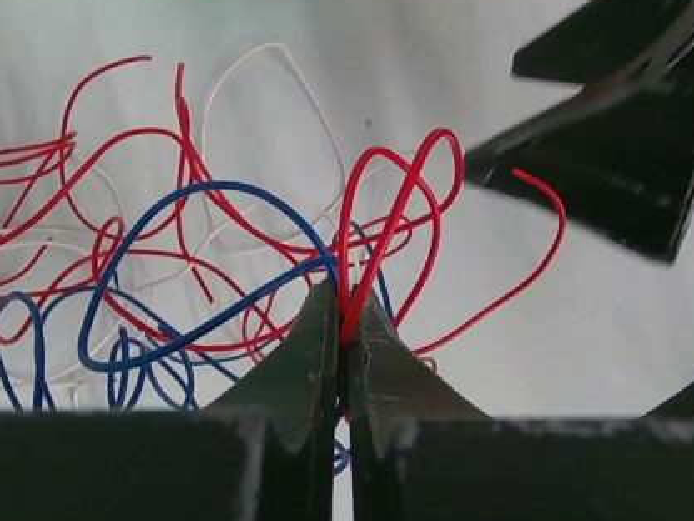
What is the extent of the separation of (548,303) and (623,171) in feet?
0.739

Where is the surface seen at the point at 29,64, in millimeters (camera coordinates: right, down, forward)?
(-141, -87, 278)

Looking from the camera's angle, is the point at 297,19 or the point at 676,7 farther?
the point at 297,19

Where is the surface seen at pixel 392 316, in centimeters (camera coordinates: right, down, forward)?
(2.5, 3.1, 36.2)

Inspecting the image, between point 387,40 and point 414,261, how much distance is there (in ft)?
0.420

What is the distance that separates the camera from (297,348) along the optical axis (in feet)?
0.334

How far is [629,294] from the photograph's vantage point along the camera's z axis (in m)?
0.455

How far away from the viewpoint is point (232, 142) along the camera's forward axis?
321 millimetres

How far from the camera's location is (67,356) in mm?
287

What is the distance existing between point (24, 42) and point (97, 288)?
4.48 inches

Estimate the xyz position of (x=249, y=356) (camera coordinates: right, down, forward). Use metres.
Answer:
(-0.049, 0.048, 0.326)

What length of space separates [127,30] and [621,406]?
0.396 m

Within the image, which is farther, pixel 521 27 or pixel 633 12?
pixel 521 27

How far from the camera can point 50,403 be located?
0.925 ft

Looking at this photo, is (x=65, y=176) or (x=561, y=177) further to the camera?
(x=65, y=176)

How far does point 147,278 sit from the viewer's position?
0.994 feet

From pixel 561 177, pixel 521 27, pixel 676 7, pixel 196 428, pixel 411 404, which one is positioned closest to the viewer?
pixel 196 428

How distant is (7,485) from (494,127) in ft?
1.292

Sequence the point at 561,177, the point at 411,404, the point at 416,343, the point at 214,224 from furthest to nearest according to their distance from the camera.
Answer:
the point at 416,343, the point at 214,224, the point at 561,177, the point at 411,404

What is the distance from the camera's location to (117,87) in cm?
29.5

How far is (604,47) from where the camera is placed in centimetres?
27.6

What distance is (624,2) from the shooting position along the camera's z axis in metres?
0.261

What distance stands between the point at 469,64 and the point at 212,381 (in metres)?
0.240
